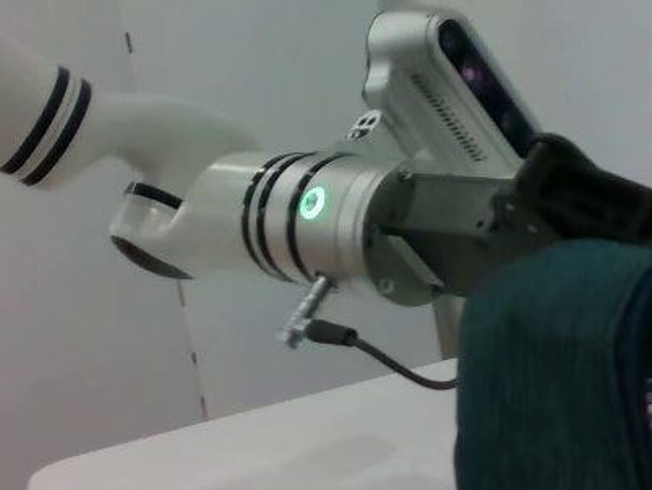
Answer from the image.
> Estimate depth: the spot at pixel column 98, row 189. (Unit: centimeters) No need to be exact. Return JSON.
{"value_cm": 149}
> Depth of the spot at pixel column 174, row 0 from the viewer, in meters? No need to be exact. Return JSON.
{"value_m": 1.44}
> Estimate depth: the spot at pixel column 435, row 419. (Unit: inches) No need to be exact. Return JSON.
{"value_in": 27}
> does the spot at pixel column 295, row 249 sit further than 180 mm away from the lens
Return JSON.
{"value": true}
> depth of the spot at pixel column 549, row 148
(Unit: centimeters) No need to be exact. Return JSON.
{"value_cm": 34}
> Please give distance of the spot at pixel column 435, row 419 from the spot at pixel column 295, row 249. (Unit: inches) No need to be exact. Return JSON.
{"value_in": 11}
